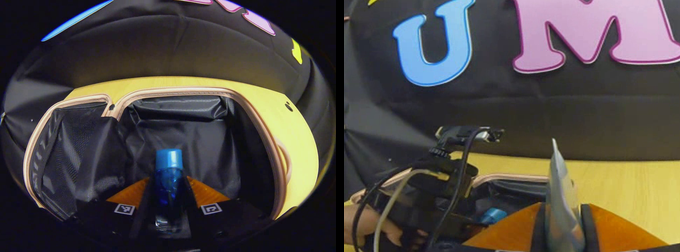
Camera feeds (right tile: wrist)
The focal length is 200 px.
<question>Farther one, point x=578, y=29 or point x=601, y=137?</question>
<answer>Point x=601, y=137 is further away.</answer>
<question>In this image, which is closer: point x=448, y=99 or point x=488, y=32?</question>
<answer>The closer one is point x=488, y=32.</answer>
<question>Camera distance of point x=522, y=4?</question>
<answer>Around 38.1 centimeters.</answer>
